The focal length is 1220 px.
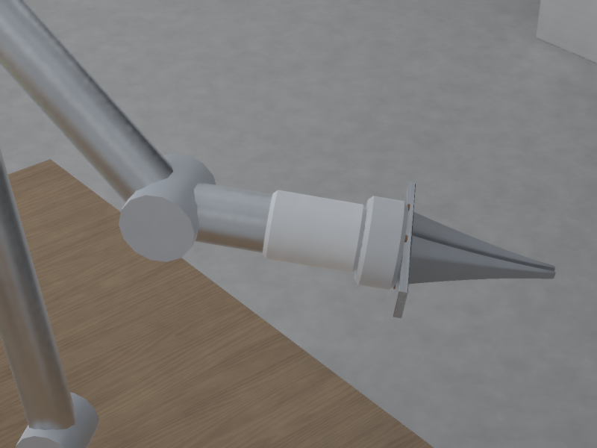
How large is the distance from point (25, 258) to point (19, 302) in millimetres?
36

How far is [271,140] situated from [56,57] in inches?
89.74

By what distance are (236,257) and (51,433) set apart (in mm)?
1645

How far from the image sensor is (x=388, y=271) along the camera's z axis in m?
0.828

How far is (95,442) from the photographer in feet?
3.911

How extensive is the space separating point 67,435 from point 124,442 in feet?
0.575

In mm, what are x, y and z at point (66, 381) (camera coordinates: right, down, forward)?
(-194, 131, 1020)

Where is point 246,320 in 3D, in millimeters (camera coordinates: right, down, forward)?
(-57, 107, 1356)

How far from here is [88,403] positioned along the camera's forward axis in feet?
3.476

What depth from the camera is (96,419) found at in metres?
1.064

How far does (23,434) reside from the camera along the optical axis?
102.9 centimetres

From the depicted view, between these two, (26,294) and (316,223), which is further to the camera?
(26,294)

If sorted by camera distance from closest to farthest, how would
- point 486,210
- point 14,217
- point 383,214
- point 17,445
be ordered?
point 383,214 < point 14,217 < point 17,445 < point 486,210

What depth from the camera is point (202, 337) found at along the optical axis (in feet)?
4.364

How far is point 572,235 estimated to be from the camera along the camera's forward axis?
2742mm

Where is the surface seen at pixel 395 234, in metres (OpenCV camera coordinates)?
(0.065, 0.007, 0.823)

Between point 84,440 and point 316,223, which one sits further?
point 84,440

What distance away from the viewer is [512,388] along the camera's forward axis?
2.303 m

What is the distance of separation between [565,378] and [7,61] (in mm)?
1716

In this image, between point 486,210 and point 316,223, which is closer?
point 316,223

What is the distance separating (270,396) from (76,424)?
267 mm

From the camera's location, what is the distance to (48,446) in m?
1.016

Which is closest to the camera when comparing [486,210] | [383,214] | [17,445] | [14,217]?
[383,214]
